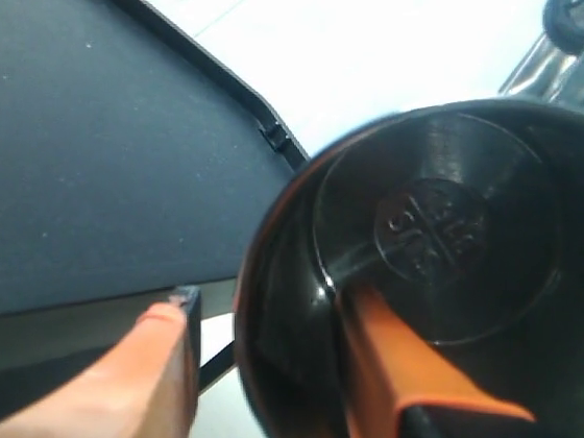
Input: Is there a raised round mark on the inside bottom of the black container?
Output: Yes, there is a raised round mark on its inside bottom.
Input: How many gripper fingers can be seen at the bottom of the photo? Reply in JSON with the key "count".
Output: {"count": 2}
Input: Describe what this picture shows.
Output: A gripper with orange and black fingers is at the rim of a round, shiny black cup-like container, with a flat dark object and a white surface behind it.
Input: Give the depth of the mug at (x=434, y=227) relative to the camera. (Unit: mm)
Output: Roughly 130 mm.
